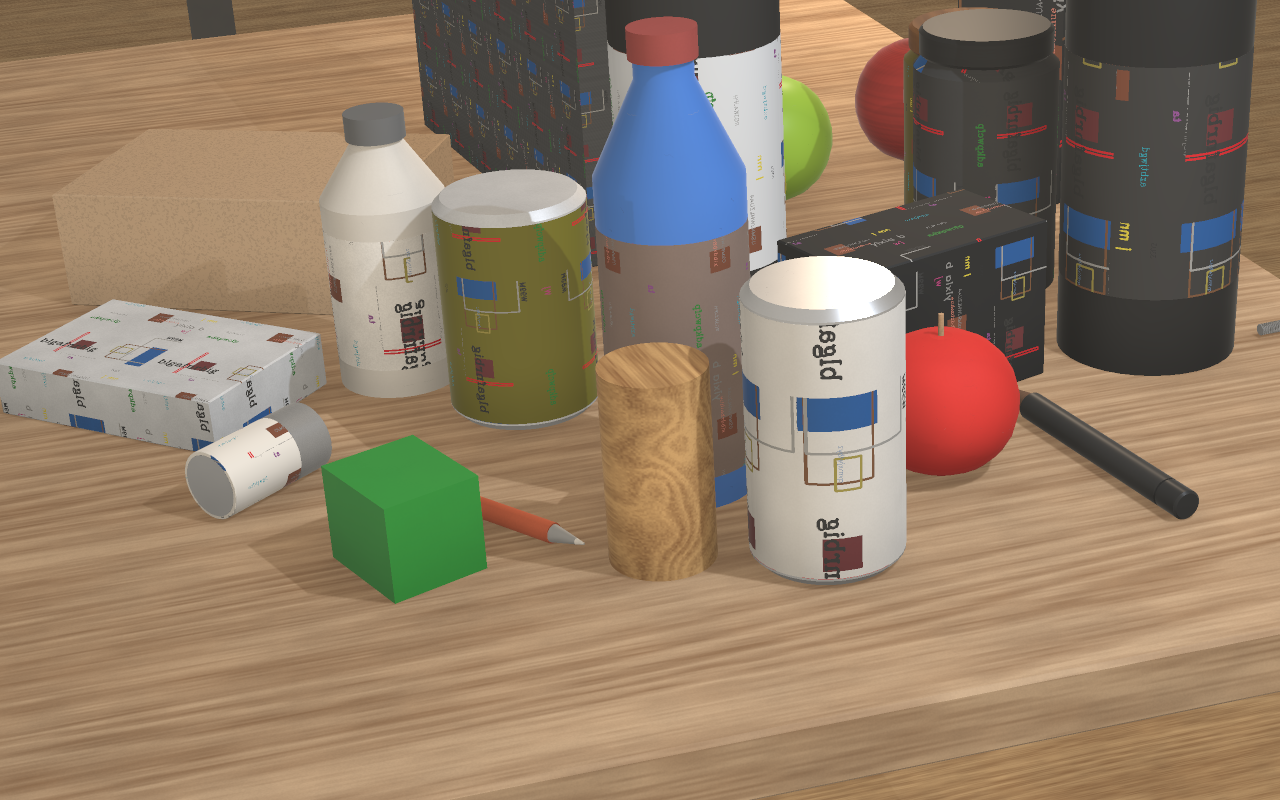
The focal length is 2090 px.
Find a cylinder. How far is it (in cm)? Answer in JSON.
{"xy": [657, 460], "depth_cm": 84.3}
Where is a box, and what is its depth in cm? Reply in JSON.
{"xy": [160, 374], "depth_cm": 102.2}
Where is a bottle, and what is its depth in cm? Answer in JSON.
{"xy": [383, 259], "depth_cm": 102.1}
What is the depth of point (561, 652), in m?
0.82
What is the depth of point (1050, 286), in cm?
113.7
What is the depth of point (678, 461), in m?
0.84
